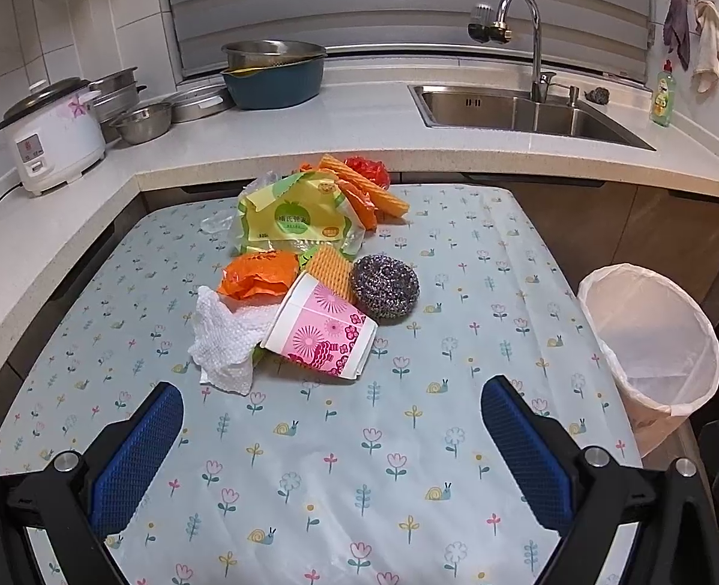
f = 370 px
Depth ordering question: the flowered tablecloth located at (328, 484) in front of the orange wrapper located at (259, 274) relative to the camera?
yes

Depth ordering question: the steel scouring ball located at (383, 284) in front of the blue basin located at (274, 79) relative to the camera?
yes

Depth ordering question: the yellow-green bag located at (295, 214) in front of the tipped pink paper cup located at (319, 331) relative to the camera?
no

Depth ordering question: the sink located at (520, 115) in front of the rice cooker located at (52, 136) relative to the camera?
no

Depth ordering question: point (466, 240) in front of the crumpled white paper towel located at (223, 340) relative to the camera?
no

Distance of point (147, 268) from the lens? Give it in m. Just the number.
0.481

